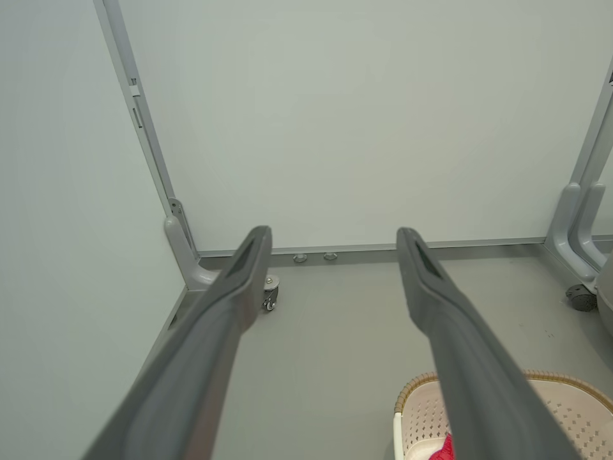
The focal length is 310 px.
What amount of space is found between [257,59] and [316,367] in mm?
606

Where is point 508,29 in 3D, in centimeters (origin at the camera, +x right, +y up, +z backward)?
(37.9, 37.6, -54.3)

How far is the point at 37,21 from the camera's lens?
1.145 feet

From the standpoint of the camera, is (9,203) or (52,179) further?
(52,179)

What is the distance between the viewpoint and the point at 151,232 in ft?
1.940

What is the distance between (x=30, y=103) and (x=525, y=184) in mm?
906

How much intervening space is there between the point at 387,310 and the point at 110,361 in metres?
0.537

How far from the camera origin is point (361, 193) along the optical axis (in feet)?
2.405

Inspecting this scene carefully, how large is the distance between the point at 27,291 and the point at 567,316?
37.56 inches

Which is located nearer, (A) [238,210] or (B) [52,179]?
(B) [52,179]

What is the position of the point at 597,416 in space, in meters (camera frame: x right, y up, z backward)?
(0.388, -0.250, -0.383)

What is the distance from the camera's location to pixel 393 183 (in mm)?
716

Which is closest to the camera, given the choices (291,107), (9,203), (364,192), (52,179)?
(9,203)

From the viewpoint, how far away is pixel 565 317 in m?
0.663

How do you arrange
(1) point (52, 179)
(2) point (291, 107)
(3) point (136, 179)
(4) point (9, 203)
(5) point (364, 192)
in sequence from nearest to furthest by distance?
(4) point (9, 203)
(1) point (52, 179)
(3) point (136, 179)
(2) point (291, 107)
(5) point (364, 192)

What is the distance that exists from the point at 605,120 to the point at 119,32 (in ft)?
3.291

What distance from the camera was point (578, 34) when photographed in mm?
540

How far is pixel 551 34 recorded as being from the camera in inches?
21.37

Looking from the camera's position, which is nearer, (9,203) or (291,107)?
(9,203)

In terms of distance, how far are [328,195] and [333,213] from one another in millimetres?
52

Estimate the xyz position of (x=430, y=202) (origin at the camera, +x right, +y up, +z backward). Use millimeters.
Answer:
(300, 67, -740)

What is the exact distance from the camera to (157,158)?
677 mm

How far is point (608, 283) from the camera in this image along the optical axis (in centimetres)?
55.2
